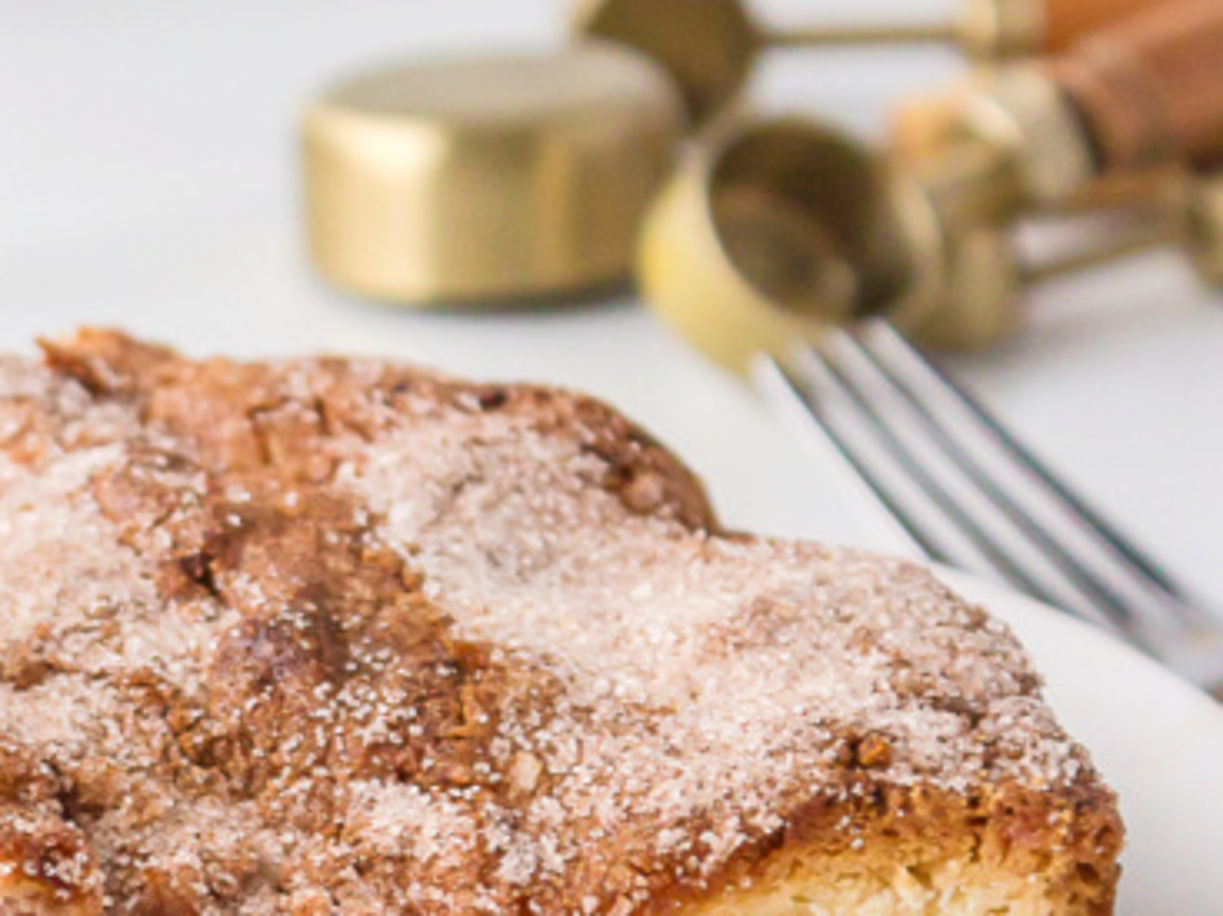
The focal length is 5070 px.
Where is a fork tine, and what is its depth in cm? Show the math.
Pixel: (914, 474)
Endpoints: (788, 354), (1101, 621)
Span in pixels = sqrt((1101 - 788)**2 + (621 - 354)**2) = 411 px
Real span ~ 3.2 cm
Depth = focal length * real span / span in pixels = 5070 * 3.2 / 411 = 39.5 cm
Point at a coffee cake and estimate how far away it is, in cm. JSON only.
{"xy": [254, 867], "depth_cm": 28.9}
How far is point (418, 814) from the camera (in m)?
0.291
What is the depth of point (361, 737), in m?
0.296
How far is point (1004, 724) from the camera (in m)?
0.295
